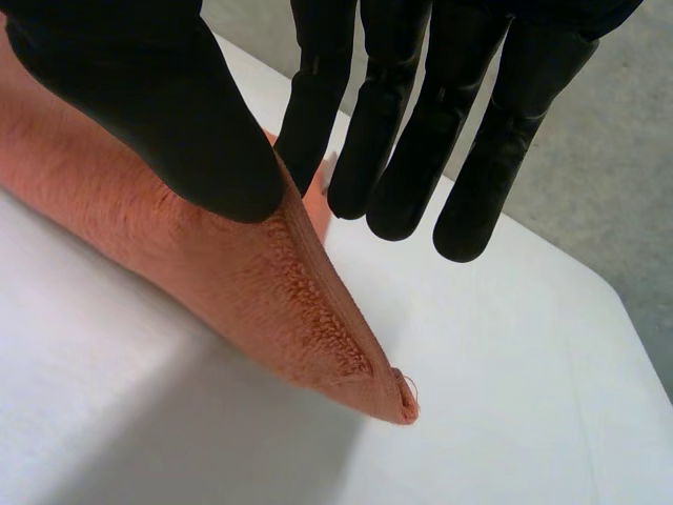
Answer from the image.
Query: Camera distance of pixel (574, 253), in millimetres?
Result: Somewhere near 649 mm.
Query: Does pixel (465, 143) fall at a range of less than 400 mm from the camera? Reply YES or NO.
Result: NO.
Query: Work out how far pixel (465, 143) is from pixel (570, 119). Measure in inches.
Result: Best guess: 5.7 in.
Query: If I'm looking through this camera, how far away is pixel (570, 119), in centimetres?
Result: The depth is 58.2 cm.
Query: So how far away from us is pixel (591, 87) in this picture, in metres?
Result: Maybe 0.559 m.
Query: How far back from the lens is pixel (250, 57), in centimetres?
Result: 70.3 cm or so.
